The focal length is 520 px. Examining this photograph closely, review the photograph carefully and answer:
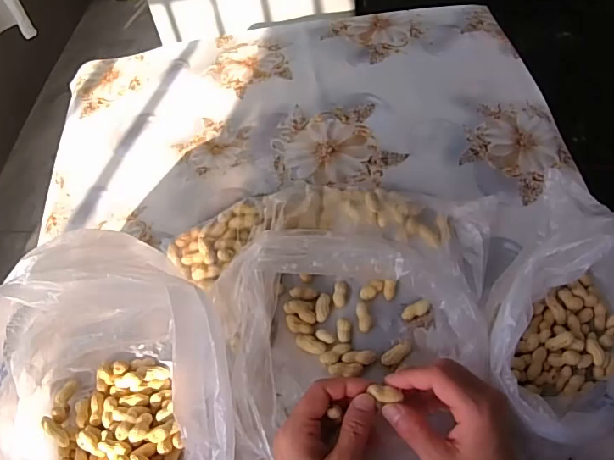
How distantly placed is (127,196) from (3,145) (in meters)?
1.104

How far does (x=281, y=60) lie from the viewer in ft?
2.132

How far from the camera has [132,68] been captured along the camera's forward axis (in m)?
0.678

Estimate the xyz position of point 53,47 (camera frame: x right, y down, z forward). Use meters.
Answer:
(-0.901, -0.646, 1.612)

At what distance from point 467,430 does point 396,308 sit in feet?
0.473

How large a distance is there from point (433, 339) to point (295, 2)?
1.006 m

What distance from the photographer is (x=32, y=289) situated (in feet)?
0.967

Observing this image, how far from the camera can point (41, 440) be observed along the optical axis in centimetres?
38.0

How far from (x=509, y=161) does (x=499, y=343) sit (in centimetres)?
24.4

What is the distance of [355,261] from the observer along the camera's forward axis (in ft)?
1.229

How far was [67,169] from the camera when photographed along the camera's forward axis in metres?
0.585

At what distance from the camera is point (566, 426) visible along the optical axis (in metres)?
0.328

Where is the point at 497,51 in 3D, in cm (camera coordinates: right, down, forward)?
(25.6, -23.0, 62.5)

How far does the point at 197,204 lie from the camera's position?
0.535 meters

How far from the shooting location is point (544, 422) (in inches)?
12.89

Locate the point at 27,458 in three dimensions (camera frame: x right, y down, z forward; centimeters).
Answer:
(-23.0, 19.9, 36.2)
